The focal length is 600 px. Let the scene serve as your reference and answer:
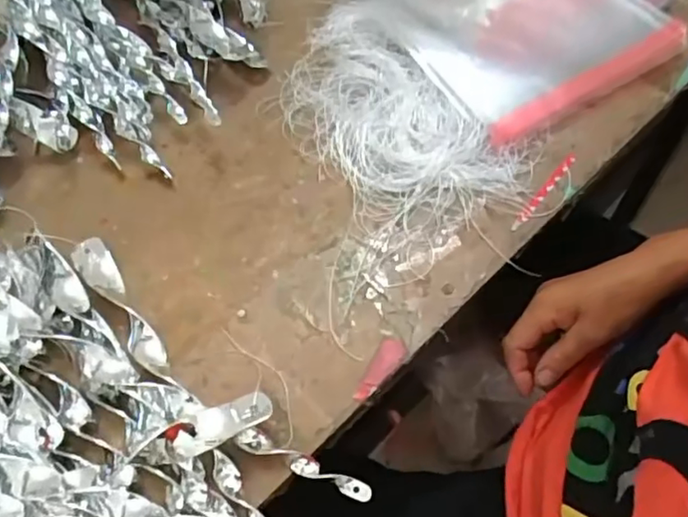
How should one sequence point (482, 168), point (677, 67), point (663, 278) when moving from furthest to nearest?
1. point (677, 67)
2. point (482, 168)
3. point (663, 278)

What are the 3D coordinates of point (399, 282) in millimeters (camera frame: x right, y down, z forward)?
(41, 18, 444)

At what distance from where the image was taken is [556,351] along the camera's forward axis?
17.29 inches

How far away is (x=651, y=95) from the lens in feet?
1.759

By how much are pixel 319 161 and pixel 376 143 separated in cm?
5.2

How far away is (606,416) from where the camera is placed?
38.2 centimetres

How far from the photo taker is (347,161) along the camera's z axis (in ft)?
1.662

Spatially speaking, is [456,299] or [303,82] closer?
[456,299]

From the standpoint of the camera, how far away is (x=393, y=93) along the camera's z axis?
546 mm

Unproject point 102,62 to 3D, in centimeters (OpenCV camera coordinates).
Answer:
(-20.7, -16.8, 53.1)

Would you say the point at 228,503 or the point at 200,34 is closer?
the point at 228,503

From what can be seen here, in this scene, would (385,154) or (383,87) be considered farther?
(383,87)

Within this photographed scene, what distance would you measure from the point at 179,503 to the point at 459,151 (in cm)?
33.5

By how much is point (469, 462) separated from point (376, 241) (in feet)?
2.381

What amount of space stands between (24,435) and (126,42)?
0.364 m

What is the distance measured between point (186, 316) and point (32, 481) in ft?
0.489

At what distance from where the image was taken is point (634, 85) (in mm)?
533

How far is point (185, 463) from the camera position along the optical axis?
359 mm

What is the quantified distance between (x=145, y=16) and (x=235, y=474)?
0.444 m

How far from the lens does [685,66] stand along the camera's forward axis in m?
0.550

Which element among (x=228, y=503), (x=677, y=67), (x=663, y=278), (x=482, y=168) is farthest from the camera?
(x=677, y=67)

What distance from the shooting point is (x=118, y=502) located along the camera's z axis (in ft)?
1.028

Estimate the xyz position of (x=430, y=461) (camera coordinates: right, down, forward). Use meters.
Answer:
(0.148, 0.348, 1.031)
